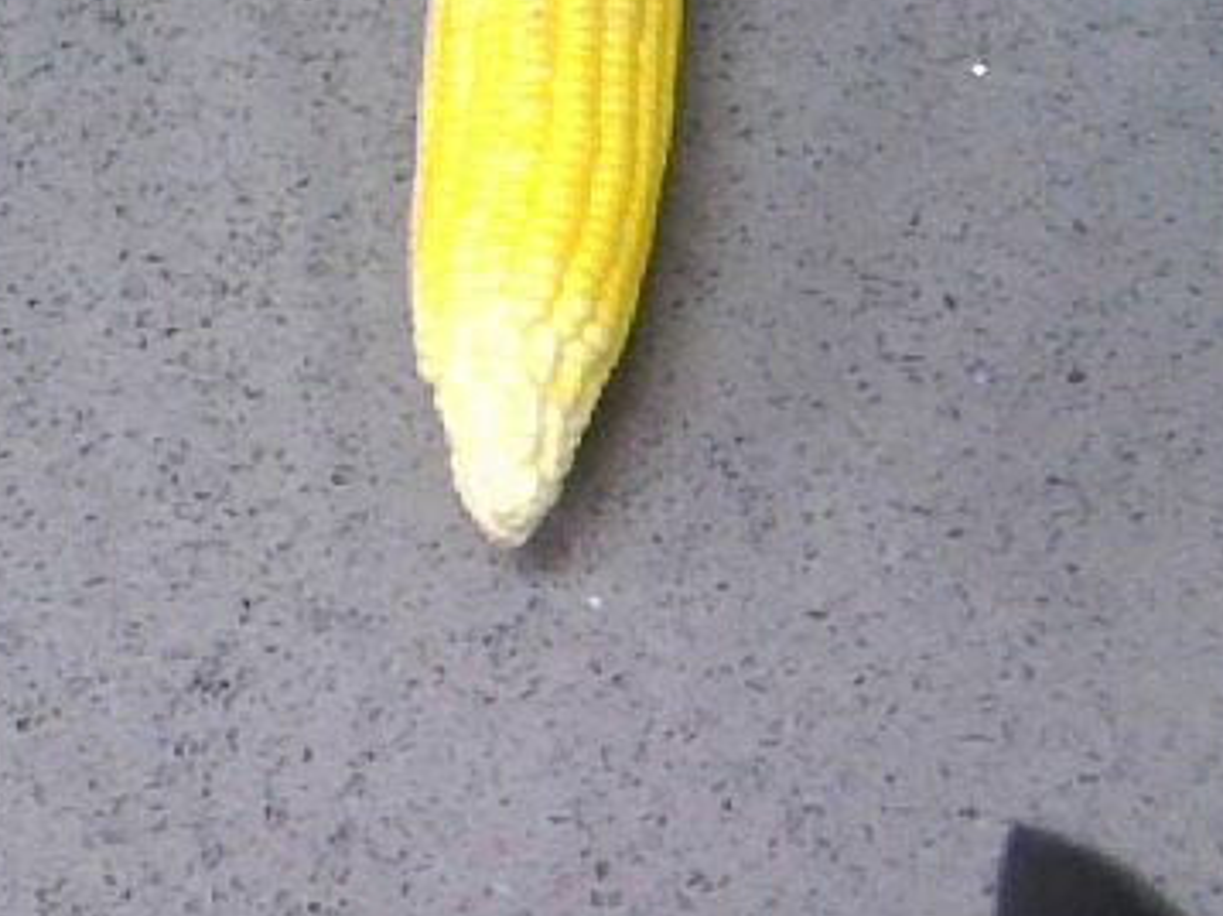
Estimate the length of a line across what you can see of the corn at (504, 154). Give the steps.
True span ≈ 4.5 cm
Endpoints: (417, 146), (665, 169)
Span in the image = √((665 - 417)² + (169 - 146)²) = 249 px
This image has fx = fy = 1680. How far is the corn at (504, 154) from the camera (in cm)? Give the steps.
Distance = focal length · true span / span in the image = 1680 · 4.5 / 249 = 30.4 cm
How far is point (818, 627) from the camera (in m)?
0.288
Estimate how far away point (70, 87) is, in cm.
35.8
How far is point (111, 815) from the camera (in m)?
0.272
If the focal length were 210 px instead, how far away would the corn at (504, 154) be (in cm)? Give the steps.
Distance = focal length · true span / span in the image = 210 · 4.5 / 249 = 3.8 cm
